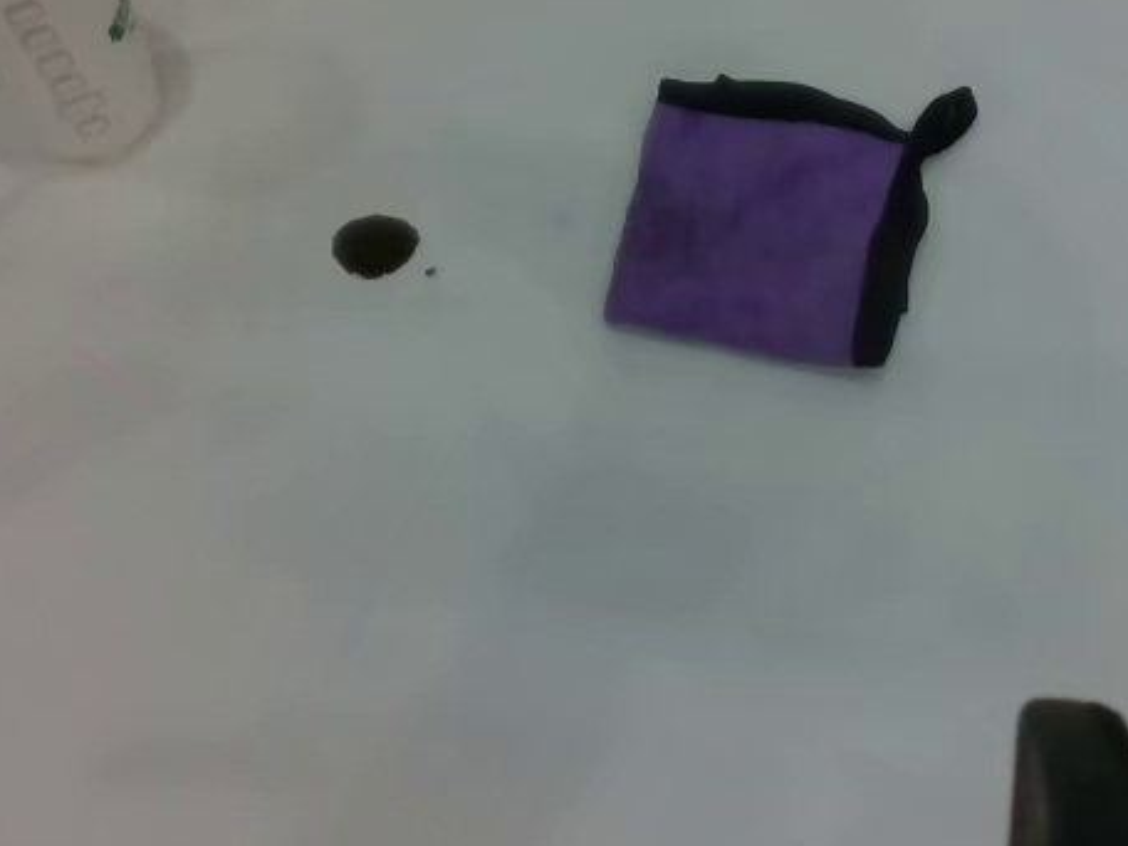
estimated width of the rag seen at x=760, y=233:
11.5 cm
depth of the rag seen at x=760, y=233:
58.2 cm
